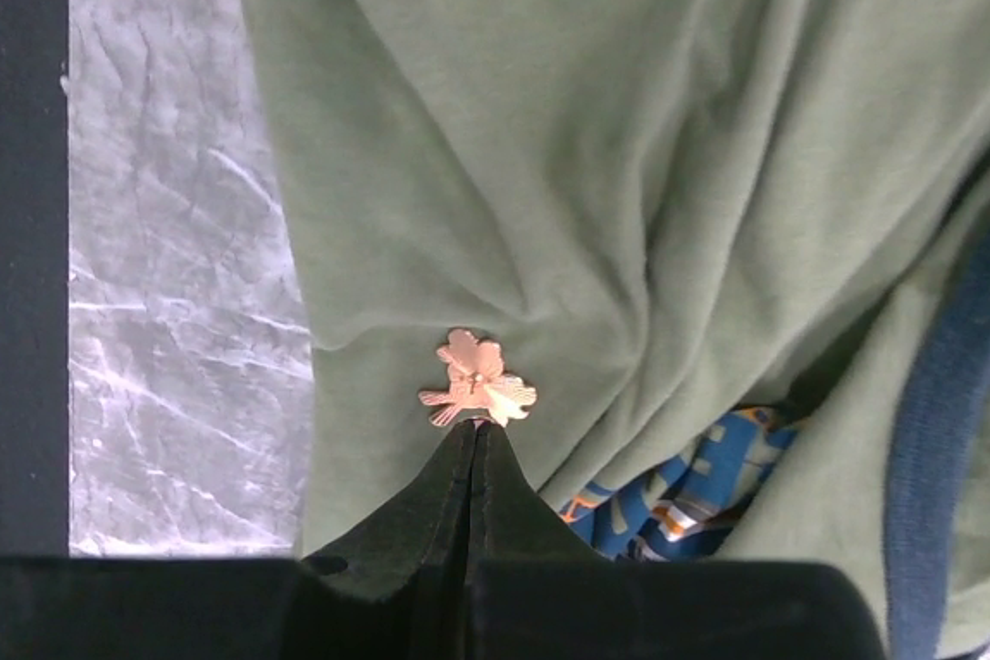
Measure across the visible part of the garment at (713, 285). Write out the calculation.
Actual span ~ 15.8 cm
Endpoints: (303, 285), (947, 285)
Apparent span = 947 - 303 = 644 px
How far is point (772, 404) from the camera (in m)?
0.20
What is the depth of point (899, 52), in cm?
14.0
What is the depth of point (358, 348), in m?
0.17
